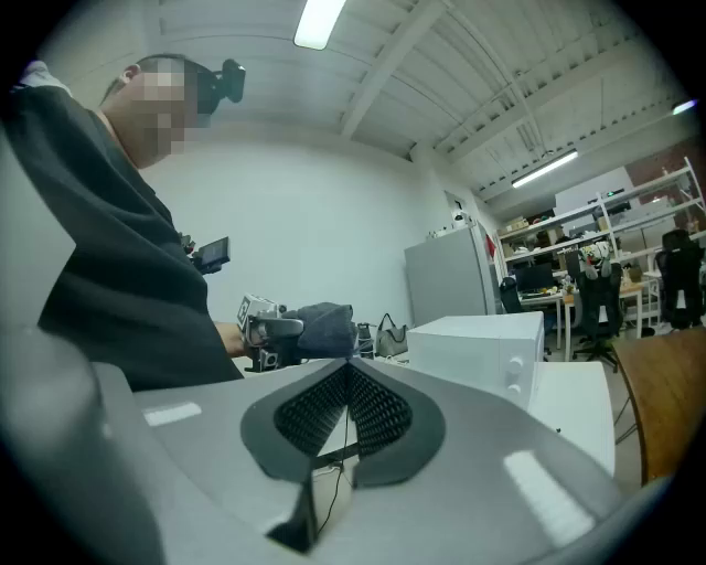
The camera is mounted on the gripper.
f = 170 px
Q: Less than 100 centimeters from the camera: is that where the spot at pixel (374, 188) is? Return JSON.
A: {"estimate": false}
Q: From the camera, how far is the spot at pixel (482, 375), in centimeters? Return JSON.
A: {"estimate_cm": 36.6}
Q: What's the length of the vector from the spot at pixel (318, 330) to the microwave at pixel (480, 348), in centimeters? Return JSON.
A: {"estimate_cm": 44.2}
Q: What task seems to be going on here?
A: Someone seems to be handling a dark, soft-looking item with a hand-worn or hand-held device, though the exact task isn't clear.
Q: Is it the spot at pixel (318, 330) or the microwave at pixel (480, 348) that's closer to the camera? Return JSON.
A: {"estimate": "spot at pixel (318, 330)"}
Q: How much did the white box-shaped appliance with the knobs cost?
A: I can't tell its price from the photo.
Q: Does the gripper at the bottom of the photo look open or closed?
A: Its two dark textured fingers meet at the tips, so it looks closed or nearly closed.
